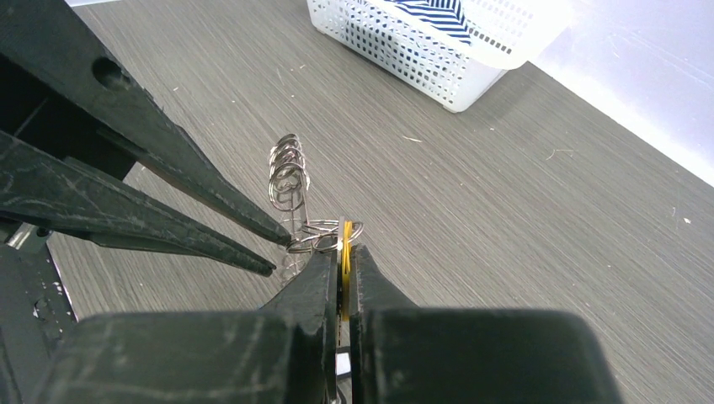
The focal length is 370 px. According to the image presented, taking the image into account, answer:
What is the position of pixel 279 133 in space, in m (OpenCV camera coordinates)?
(-0.084, -0.084, 0.419)

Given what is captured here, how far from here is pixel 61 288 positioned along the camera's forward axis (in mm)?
279

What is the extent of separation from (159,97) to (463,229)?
37.4 cm

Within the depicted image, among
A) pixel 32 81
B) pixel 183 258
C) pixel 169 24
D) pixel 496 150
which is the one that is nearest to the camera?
pixel 32 81

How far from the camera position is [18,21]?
8.6 cm

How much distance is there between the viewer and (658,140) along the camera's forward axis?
1.757ft

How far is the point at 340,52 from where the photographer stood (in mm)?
537

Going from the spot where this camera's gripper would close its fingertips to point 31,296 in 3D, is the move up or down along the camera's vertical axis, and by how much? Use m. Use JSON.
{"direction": "down", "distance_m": 0.050}

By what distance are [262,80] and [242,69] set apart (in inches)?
1.27

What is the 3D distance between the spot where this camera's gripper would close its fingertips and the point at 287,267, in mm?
180

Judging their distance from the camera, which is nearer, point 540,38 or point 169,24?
point 540,38

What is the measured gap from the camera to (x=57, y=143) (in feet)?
0.38

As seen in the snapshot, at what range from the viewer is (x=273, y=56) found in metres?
0.50

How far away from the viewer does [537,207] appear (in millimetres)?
418

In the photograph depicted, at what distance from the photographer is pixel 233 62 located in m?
0.48

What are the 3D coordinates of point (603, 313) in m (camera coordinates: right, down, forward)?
(0.242, 0.103, 0.348)

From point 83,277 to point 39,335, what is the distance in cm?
4.7

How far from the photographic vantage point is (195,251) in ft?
0.41

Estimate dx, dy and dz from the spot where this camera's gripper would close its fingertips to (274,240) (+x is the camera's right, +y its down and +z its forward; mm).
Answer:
(-27, -5, -8)

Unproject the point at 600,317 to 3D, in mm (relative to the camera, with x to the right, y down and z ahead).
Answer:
(237, 106, 345)

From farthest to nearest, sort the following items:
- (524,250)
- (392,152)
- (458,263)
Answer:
(392,152) → (524,250) → (458,263)

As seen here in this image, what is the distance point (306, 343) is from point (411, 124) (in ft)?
1.47

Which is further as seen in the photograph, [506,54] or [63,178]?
[506,54]

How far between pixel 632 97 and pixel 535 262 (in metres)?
0.38

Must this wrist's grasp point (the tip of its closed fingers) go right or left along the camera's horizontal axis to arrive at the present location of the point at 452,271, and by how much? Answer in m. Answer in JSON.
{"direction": "right", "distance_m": 0.099}

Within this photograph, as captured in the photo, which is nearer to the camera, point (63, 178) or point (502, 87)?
point (63, 178)

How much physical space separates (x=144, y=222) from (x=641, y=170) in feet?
1.97
